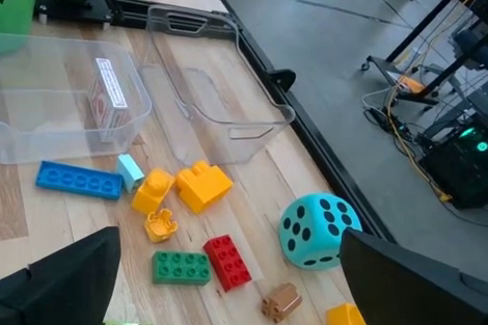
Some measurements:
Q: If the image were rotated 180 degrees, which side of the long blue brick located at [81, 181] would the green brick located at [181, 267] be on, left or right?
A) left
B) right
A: A)
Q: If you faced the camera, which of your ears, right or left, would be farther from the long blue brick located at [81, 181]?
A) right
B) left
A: B)
